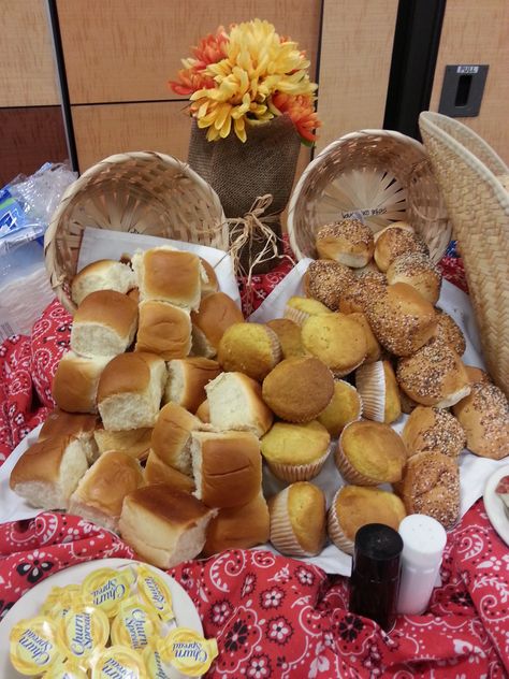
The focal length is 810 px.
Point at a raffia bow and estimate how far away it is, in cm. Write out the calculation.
Position in the image: (250, 236)
Edges: (248, 312), (261, 196)
Size in pixels = √((261 − 248)² + (312 − 196)²) = 117 px
True size ≈ 14.6 cm
Distance = focal length × true size ÷ size in pixels = 810 × 14.6 ÷ 117 = 101.1 cm
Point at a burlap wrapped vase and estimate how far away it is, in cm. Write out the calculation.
Position in the image: (250, 185)
Edges: (249, 127), (261, 272)
Size in pixels = √((261 − 249)² + (272 − 127)²) = 145 px
True size ≈ 18.1 cm
Distance = focal length × true size ÷ size in pixels = 810 × 18.1 ÷ 145 = 101.1 cm
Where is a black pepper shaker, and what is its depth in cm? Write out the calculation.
Position in the image: (376, 574)
Edges: (375, 621), (377, 523)
Size in pixels = √((377 − 375)² + (621 − 523)²) = 98 px
True size ≈ 8.4 cm
Distance = focal length × true size ÷ size in pixels = 810 × 8.4 ÷ 98 = 69.4 cm
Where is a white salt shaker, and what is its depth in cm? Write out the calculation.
Position in the image: (419, 561)
Edges: (412, 615), (424, 515)
Size in pixels = √((424 − 412)² + (615 − 515)²) = 101 px
True size ≈ 8.8 cm
Distance = focal length × true size ÷ size in pixels = 810 × 8.8 ÷ 101 = 70.6 cm
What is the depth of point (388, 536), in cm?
68.9
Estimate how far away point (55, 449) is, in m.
0.81
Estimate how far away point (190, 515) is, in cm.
75.2
